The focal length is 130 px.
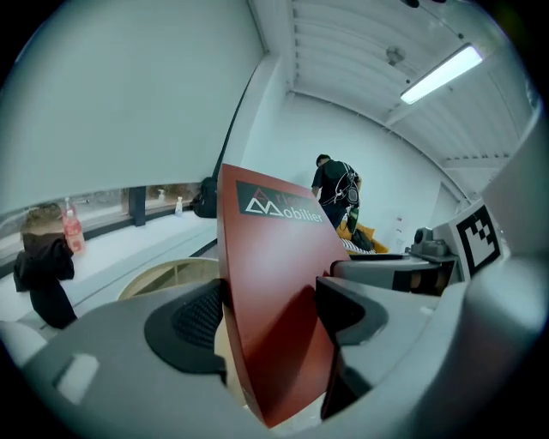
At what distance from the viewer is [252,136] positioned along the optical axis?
1.395 meters

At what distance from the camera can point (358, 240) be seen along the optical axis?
1.882 metres

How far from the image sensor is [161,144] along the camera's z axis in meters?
0.633

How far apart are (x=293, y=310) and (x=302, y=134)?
268.0 centimetres

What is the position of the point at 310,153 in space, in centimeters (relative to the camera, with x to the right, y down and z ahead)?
(73.3, -117.5, 220.9)

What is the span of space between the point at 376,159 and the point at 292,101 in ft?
6.564

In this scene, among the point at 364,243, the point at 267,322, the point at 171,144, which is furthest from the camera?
the point at 364,243

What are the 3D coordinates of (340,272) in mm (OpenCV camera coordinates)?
(65, 52, 108)

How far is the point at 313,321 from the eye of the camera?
0.252 feet

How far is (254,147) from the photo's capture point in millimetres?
1567

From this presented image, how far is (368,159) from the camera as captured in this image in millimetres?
2056

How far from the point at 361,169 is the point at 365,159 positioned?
0.707 ft

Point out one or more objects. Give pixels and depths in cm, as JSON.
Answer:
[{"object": "book", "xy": [270, 284], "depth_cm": 8.1}]

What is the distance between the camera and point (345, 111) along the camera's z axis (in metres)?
1.888

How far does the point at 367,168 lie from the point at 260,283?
2945 mm

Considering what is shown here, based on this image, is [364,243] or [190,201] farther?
[364,243]

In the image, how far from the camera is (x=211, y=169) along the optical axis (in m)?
1.335

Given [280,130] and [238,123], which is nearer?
[238,123]
